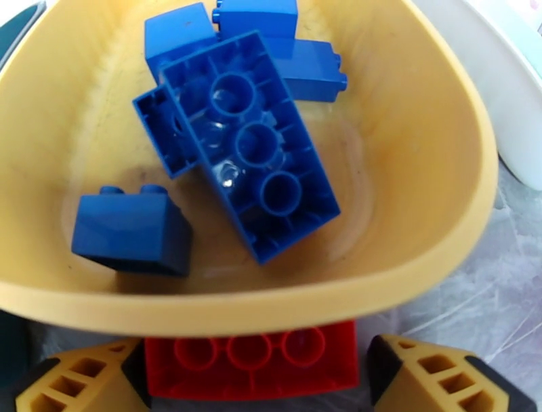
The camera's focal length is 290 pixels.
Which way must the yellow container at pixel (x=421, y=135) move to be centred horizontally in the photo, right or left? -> left
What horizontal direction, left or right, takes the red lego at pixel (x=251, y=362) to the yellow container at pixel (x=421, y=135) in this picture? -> right
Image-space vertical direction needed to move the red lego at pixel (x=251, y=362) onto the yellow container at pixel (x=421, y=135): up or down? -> up
